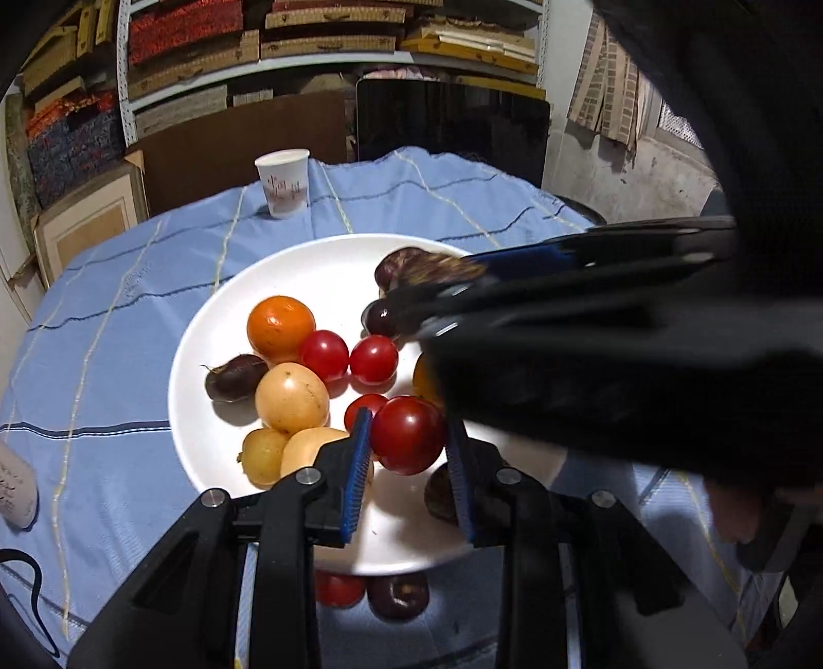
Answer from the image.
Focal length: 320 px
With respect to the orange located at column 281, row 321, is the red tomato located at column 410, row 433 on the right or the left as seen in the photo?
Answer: right
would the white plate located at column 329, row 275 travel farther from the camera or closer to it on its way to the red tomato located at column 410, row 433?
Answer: closer
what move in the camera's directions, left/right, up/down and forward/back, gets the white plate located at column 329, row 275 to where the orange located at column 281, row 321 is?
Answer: left by 0.010 m, down by 0.044 m, back by 0.079 m
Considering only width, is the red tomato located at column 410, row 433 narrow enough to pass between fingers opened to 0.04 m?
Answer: yes
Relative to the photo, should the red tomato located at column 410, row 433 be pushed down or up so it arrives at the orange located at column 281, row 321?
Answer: up
